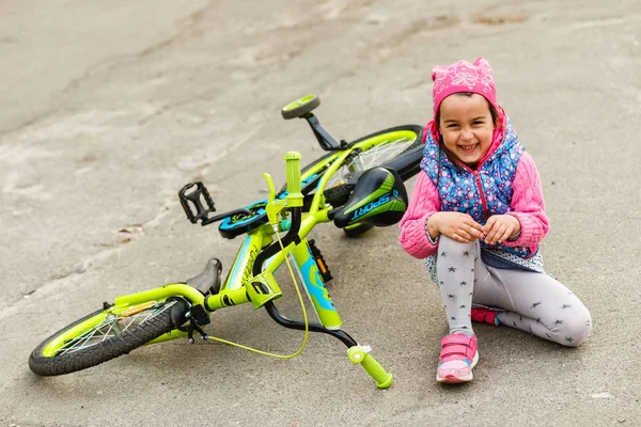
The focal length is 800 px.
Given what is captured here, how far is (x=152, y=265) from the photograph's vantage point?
4336 mm

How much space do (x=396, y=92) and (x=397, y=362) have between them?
10.7ft

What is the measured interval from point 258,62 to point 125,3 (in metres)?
3.22

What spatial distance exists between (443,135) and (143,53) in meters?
5.45

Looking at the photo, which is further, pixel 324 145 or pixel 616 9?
pixel 616 9

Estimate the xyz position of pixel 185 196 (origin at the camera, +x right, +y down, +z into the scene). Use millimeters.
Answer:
(-605, -74, 3592)

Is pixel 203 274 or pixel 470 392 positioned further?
pixel 203 274

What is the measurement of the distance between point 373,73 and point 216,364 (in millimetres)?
3715

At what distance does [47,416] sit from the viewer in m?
3.24

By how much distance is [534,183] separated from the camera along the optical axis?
3.01 meters

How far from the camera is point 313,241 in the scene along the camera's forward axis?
145 inches

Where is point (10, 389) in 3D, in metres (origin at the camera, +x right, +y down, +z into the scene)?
(-1.34, 0.76, 3.45)

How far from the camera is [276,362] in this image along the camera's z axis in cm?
335

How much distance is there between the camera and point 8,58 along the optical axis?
27.0 ft

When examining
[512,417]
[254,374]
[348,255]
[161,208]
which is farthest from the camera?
[161,208]

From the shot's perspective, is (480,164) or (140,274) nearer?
(480,164)

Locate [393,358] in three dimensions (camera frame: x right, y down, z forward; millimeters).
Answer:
(295, 583, 3229)

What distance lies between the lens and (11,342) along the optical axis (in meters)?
3.81

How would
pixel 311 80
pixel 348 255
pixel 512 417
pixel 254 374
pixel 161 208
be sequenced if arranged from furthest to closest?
pixel 311 80 → pixel 161 208 → pixel 348 255 → pixel 254 374 → pixel 512 417

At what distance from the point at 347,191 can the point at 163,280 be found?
3.69ft

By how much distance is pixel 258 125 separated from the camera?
596 cm

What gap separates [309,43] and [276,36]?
1.52ft

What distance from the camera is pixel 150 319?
10.7 feet
